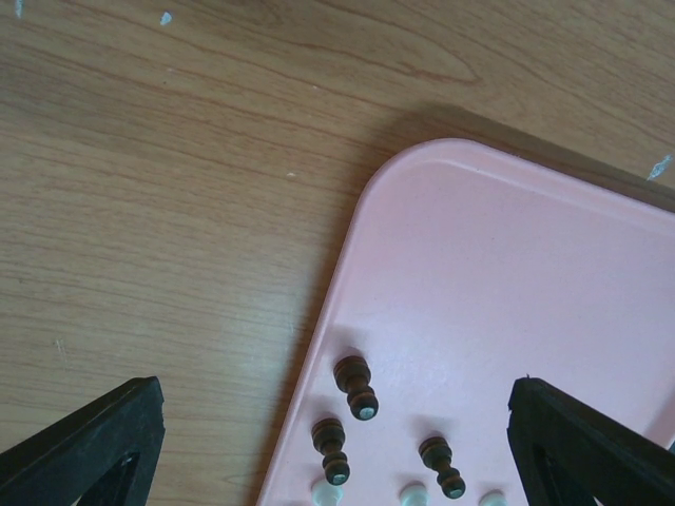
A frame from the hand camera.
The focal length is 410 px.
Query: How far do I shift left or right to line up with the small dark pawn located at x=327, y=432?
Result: Centering the tool tip on the small dark pawn located at x=327, y=432 calls for a sideways translation of 0.4 cm left.
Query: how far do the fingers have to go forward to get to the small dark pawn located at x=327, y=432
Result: In the gripper's forward direction, the gap from the tips to the small dark pawn located at x=327, y=432 measures 6.3 cm.
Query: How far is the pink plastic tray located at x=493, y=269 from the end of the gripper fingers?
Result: The straight-line distance between the gripper tips and the pink plastic tray located at x=493, y=269 is 11.4 cm.
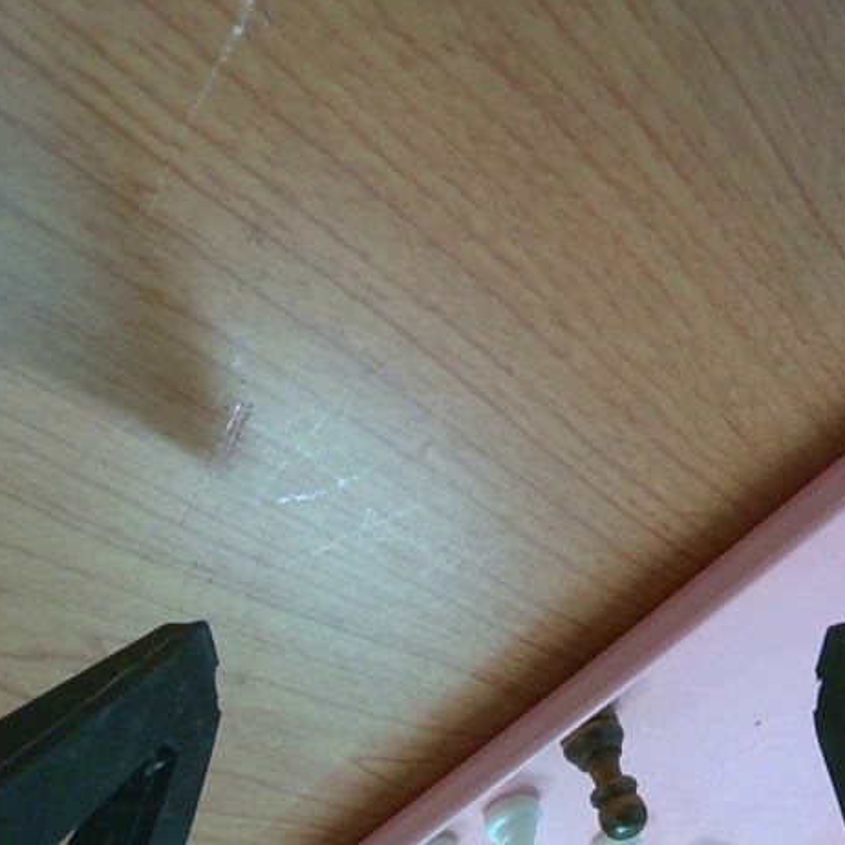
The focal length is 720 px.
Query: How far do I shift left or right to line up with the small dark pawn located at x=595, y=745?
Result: Centering the tool tip on the small dark pawn located at x=595, y=745 calls for a sideways translation of 1.9 cm right.
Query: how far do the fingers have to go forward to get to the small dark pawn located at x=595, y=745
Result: In the gripper's forward direction, the gap from the tips to the small dark pawn located at x=595, y=745 measures 4.8 cm.
